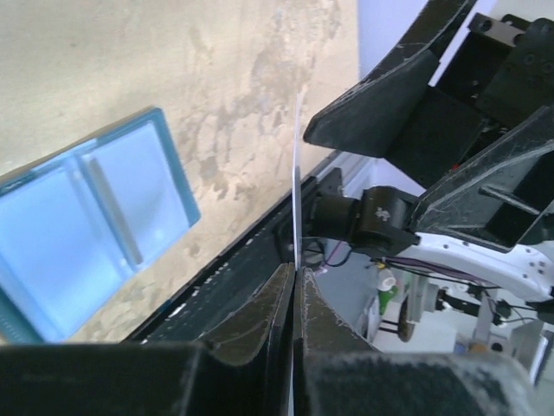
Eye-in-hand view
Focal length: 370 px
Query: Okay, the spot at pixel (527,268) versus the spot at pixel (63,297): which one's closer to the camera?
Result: The spot at pixel (63,297)
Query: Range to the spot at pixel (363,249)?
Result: About 456 millimeters
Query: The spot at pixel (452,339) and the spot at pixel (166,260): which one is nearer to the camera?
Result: The spot at pixel (166,260)
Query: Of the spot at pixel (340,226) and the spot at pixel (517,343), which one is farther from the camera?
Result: The spot at pixel (517,343)
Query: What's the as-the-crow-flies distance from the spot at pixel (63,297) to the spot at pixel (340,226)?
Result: About 337 millimeters
